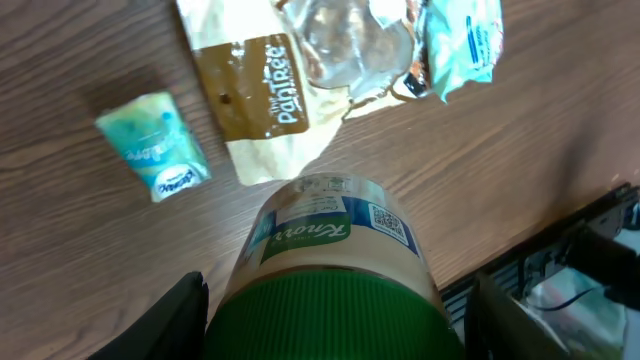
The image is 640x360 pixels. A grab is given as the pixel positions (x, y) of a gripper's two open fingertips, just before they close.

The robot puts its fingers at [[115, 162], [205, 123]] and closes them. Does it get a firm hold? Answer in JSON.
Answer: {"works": true}

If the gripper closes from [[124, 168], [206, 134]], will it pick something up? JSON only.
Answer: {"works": true}

